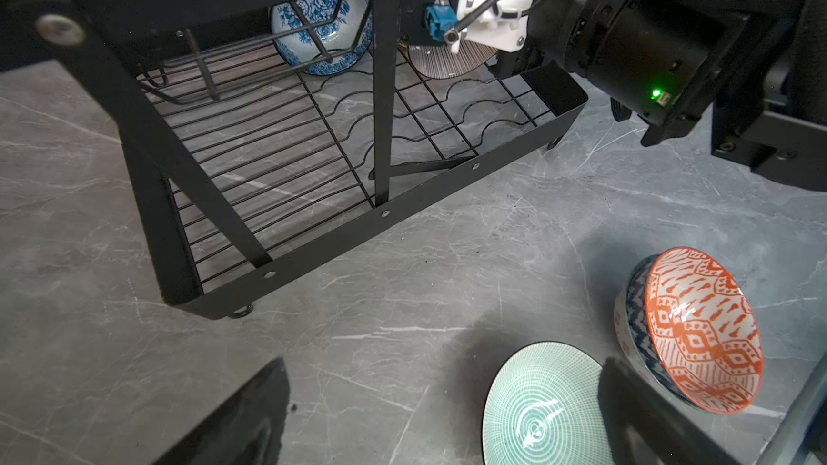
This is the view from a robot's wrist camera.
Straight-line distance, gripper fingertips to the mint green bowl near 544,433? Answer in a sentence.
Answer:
I'd put it at 21.9 centimeters.
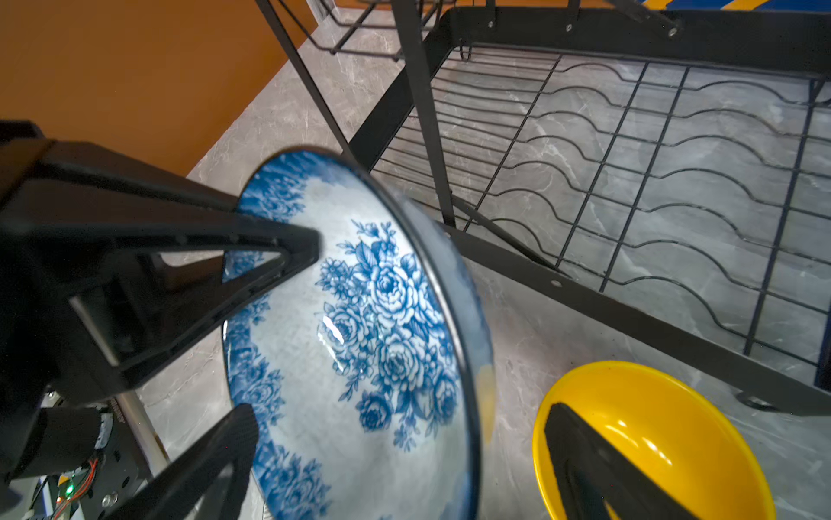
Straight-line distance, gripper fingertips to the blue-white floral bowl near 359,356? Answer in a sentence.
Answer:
I'd put it at 4.5 centimeters.
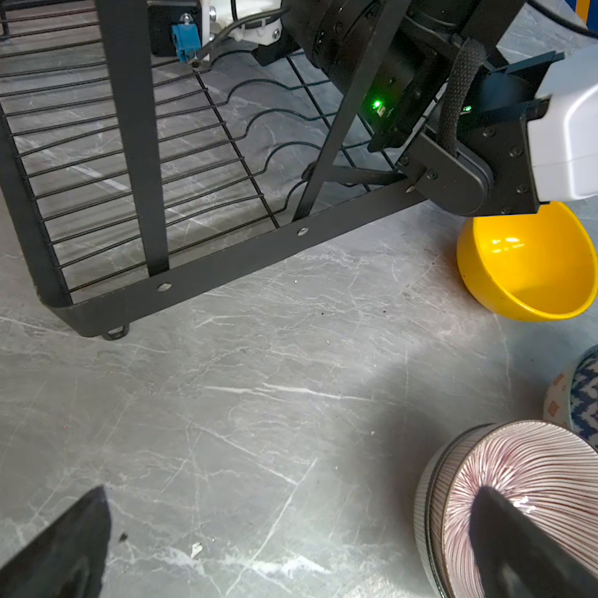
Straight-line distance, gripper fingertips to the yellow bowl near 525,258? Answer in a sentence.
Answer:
I'd put it at 33.3 centimeters.
